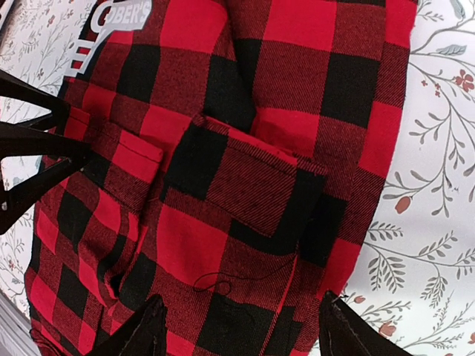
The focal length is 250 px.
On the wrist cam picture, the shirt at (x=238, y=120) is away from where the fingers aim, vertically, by 2.3 inches up.
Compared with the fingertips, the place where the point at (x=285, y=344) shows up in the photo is lower.
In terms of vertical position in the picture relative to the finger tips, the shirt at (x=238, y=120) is further up.
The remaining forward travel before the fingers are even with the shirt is 2.5 inches.
